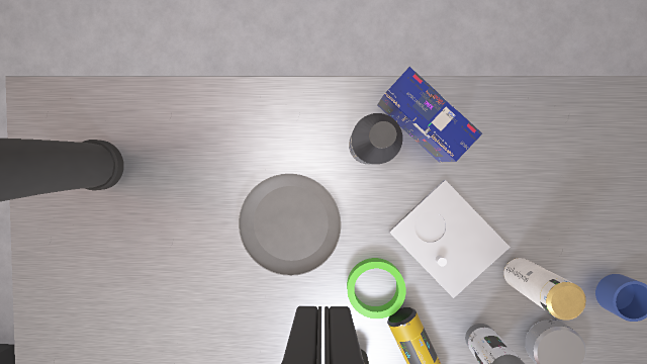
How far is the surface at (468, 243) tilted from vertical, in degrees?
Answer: 90
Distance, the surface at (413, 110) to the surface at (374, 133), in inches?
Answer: 6
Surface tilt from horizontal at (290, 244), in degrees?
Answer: 0
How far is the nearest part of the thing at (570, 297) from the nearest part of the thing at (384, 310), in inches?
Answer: 7
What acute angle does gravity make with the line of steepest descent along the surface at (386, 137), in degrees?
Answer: 90
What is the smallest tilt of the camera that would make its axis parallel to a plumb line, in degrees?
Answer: 4
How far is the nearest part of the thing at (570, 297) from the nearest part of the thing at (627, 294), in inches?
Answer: 4
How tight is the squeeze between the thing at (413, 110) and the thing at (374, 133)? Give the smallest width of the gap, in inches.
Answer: 1
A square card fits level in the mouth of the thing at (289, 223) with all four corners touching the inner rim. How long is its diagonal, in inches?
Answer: 7
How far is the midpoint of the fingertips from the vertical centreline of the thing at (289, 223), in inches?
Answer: 4
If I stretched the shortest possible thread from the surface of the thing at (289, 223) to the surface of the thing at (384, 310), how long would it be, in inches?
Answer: 2
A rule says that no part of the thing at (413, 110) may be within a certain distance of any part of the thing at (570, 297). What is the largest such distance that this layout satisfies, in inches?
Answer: 8
